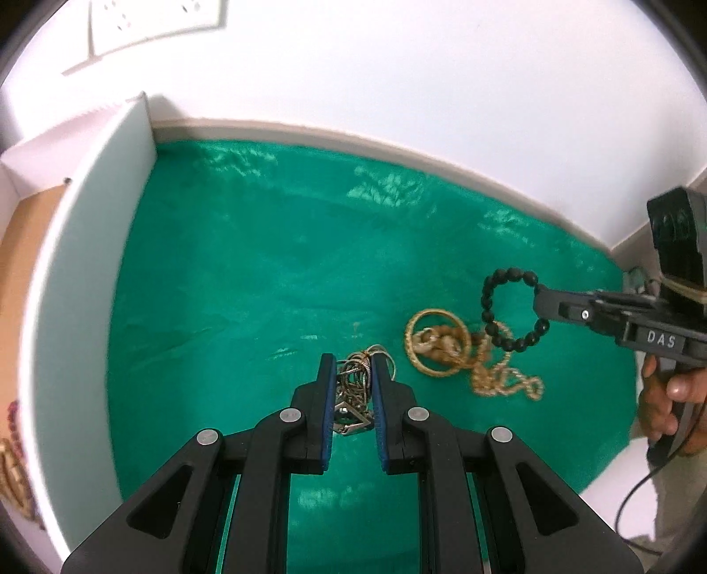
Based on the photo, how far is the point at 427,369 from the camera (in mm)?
235

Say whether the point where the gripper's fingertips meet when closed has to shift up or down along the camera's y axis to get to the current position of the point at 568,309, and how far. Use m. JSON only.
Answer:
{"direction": "up", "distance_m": 0.024}

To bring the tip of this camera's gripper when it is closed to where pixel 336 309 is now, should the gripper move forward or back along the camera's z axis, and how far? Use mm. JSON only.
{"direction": "forward", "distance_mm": 109}

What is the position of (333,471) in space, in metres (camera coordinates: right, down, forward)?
(-0.014, 0.141, 0.180)

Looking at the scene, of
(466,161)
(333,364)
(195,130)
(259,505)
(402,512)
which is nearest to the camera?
(259,505)

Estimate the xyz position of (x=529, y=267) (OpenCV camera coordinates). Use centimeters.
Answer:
(27.0, -3.7, 34.9)

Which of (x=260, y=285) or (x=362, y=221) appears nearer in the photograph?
(x=260, y=285)

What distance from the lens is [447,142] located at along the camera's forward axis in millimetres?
289

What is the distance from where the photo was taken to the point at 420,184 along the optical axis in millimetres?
310

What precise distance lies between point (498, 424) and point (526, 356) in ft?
0.322

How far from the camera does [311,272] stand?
0.813 feet

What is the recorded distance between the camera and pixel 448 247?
0.312 m

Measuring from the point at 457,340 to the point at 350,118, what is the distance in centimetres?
26.6

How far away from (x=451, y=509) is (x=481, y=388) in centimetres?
23.2

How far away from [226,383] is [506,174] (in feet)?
1.404

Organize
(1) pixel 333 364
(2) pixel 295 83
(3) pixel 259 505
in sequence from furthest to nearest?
(2) pixel 295 83 → (1) pixel 333 364 → (3) pixel 259 505

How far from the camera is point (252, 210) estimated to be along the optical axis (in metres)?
0.258

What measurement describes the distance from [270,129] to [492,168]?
0.297 metres

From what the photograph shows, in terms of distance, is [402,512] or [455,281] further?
[455,281]

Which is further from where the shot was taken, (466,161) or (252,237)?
(466,161)

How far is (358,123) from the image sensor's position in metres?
0.270

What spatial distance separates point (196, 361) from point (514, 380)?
32.0 centimetres

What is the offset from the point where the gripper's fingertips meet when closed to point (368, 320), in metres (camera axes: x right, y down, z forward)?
(0.016, -0.010, 0.113)

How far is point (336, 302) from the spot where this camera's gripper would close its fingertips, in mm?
115

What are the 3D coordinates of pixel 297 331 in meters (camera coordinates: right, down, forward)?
(-0.044, 0.032, 0.222)

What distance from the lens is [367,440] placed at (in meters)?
0.198

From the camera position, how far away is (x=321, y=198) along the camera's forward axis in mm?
286
